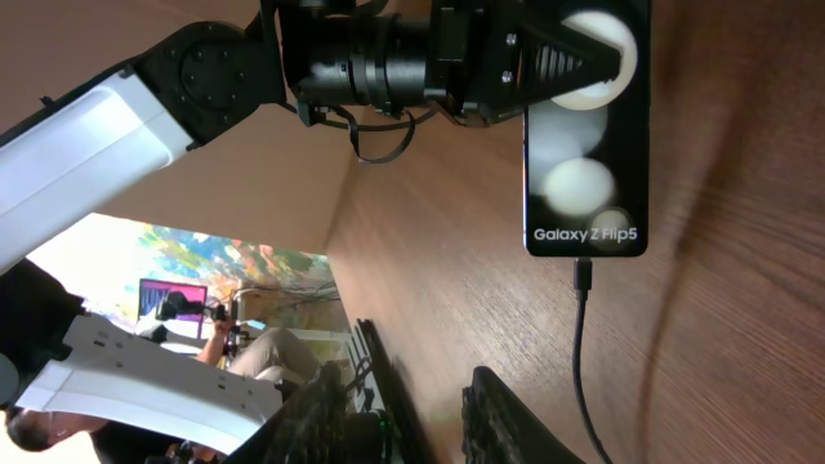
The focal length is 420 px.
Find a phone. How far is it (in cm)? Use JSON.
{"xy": [585, 126], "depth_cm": 24.8}
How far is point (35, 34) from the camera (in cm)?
64.5
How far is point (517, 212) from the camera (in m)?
0.389
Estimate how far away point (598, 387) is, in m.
0.282
